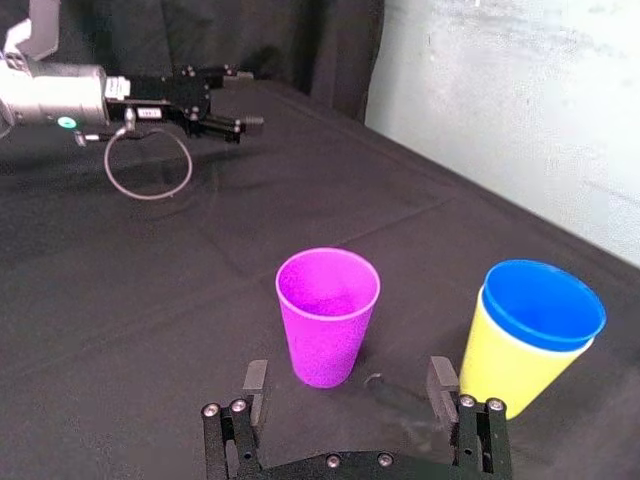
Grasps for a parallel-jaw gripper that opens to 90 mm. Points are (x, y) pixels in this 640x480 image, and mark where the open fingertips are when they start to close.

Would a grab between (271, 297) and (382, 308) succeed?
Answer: Yes

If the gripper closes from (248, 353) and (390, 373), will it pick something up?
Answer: No

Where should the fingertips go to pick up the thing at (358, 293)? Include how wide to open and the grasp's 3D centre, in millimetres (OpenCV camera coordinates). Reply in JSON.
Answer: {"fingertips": [[260, 309], [390, 318]], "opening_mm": 86, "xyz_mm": [1, 45, 259]}

